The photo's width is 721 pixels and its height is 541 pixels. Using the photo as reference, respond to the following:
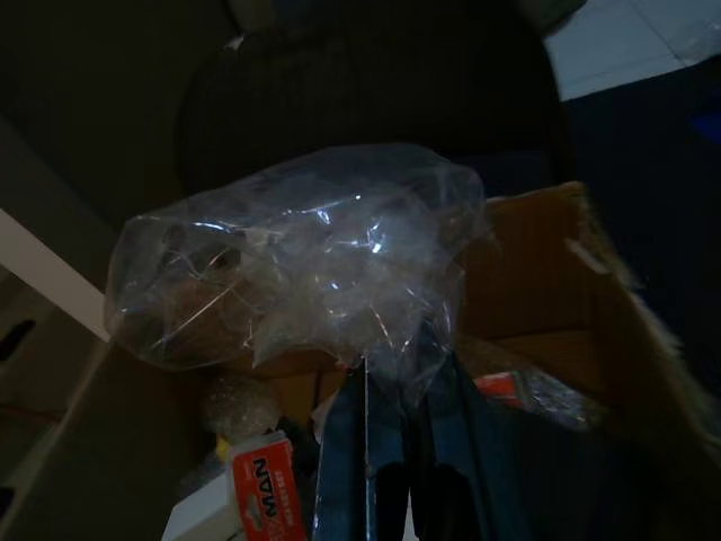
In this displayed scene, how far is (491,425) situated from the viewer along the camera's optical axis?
0.074m

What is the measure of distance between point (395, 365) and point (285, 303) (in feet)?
0.112

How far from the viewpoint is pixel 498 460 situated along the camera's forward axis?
68 mm

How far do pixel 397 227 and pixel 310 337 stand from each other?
0.104ft

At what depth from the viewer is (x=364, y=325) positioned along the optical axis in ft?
0.308

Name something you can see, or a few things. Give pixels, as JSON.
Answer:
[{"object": "crumpled clear plastic bag", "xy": [305, 271]}]

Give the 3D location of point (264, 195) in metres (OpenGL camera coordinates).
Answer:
(-0.026, 0.019, -0.123)

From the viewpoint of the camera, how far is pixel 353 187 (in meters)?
0.116

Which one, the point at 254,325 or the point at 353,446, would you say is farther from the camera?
the point at 254,325

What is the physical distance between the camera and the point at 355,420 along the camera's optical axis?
3.02 inches

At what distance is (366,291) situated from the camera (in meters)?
0.096

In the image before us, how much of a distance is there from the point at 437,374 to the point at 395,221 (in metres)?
0.038

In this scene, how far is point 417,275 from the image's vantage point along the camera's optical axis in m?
0.096

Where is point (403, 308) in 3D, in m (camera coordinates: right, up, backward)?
(0.009, -0.009, -0.093)

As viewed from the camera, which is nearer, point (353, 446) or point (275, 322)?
point (353, 446)

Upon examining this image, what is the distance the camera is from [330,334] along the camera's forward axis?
0.098 meters
